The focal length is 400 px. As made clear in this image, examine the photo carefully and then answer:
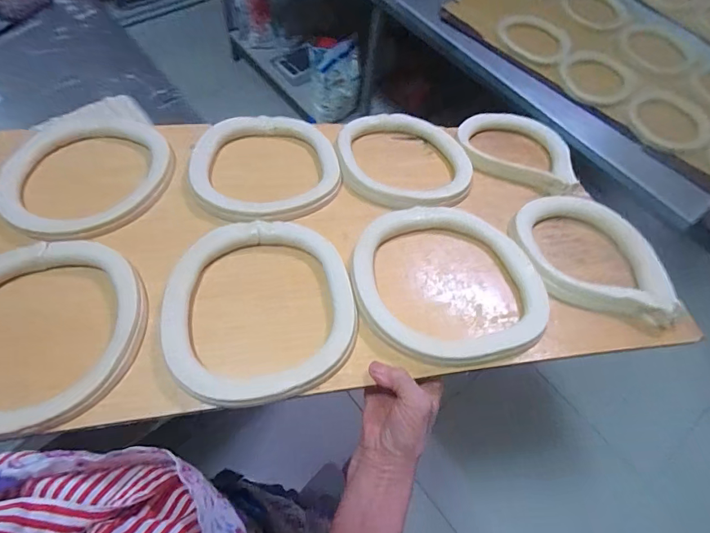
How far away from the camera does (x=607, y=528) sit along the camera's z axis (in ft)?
5.658

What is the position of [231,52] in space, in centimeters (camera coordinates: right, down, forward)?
(-64.2, -110.3, 208.5)

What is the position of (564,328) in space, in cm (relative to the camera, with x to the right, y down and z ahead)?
(21.6, 6.4, 42.1)

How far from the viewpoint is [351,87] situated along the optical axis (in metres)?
1.741

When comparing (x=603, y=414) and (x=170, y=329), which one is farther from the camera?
(x=603, y=414)

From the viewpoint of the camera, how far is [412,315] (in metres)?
0.410

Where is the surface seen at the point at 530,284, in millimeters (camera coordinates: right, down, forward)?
(185, 20, 434)

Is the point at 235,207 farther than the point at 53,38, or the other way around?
the point at 53,38

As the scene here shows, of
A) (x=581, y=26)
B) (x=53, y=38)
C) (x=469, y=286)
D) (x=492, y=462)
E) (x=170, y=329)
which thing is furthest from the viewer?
(x=492, y=462)

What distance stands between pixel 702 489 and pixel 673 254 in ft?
3.191

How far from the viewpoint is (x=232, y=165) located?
52.2 centimetres

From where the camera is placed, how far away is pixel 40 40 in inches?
38.03

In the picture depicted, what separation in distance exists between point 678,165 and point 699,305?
3.902 feet

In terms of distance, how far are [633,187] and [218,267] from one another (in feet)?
2.901

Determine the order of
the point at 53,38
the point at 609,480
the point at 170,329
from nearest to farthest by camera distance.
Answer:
the point at 170,329, the point at 53,38, the point at 609,480

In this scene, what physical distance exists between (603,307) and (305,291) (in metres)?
0.311

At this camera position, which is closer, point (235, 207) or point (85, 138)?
point (235, 207)

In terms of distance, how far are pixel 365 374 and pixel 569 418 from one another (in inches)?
68.80

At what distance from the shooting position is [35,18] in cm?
96.3

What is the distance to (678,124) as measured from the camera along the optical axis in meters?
0.963

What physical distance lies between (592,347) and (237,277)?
370 millimetres

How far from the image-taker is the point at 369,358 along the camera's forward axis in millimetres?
383

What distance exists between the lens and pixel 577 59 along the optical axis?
3.442 ft
